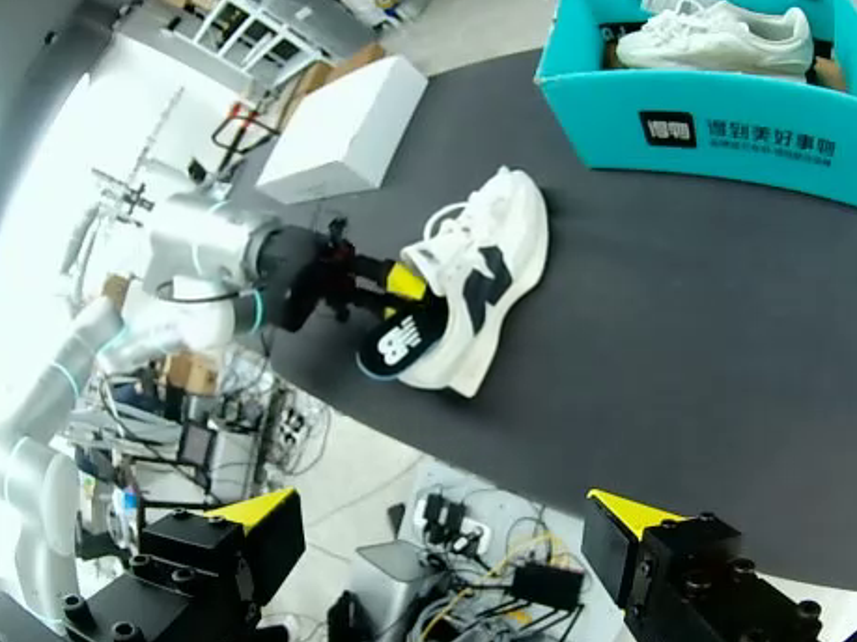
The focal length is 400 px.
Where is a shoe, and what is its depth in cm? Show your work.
Position in the image: (482, 252)
Edge pixels: (409, 247), (512, 304)
Span in pixels = √((512 − 409)² + (304 − 247)²) = 118 px
True span ≈ 13.3 cm
Distance = focal length × true span / span in pixels = 400 × 13.3 / 118 = 45.1 cm
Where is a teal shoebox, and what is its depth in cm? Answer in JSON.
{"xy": [701, 112], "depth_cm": 26.1}
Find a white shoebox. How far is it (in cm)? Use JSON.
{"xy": [337, 146], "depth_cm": 63.0}
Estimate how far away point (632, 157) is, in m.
0.382
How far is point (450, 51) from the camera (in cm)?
206.3
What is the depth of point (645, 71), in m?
0.250
